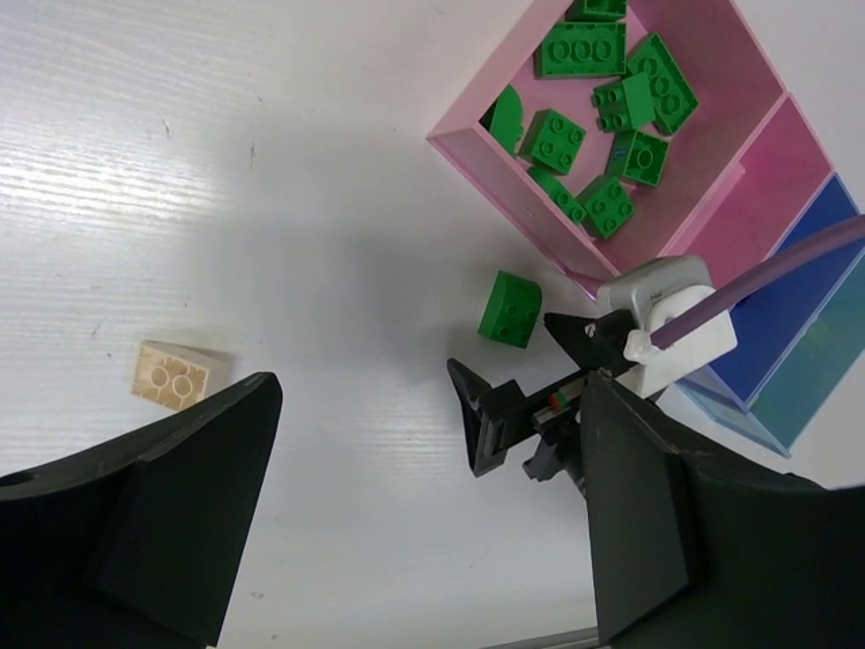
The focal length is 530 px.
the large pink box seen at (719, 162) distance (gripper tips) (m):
0.297
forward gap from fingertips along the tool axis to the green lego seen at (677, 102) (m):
0.284
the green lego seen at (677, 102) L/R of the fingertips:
right
